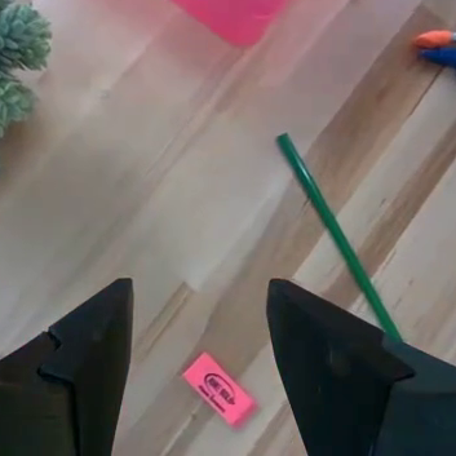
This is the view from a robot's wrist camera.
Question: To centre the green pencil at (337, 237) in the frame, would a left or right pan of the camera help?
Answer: right

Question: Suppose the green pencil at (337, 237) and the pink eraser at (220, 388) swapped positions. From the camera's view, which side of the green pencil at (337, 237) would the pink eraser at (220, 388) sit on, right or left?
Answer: right

